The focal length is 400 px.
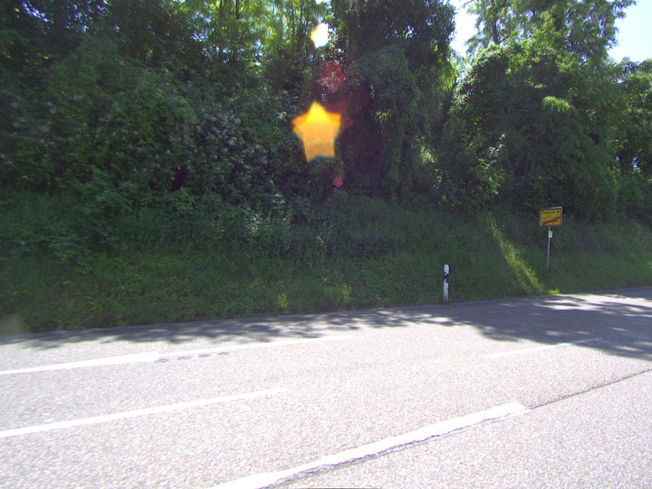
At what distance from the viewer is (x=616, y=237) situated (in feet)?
66.1

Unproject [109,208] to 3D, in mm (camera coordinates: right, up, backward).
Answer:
(-4998, 797, -9466)

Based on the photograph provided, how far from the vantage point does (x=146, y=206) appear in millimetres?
10388

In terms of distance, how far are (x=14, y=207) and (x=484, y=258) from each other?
1434 centimetres

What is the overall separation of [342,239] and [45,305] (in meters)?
7.58

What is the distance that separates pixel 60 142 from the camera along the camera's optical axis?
1075 cm

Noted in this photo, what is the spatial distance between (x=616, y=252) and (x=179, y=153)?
20.8m

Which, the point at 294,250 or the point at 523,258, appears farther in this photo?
the point at 523,258

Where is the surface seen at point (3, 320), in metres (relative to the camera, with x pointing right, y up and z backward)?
(-5.94, -1.35, -7.61)

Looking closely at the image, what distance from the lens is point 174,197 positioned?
11026 mm

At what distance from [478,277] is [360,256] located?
4.23m

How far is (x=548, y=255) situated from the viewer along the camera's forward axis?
1680 centimetres

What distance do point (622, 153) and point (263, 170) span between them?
26.0 metres

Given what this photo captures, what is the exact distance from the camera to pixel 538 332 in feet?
24.6

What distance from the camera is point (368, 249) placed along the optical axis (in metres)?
12.7

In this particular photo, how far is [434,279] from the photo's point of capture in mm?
12737

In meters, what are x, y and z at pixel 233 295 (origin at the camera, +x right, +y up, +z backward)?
(-2.20, -1.18, -9.70)

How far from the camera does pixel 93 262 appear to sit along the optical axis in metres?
9.22

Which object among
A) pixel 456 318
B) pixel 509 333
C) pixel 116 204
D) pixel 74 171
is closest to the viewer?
pixel 509 333

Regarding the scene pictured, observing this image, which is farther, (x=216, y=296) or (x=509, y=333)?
(x=216, y=296)

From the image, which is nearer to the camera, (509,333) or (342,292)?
(509,333)

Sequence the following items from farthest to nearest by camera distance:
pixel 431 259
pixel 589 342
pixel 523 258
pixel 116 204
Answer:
pixel 523 258 → pixel 431 259 → pixel 116 204 → pixel 589 342

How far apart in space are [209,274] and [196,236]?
4.05 ft
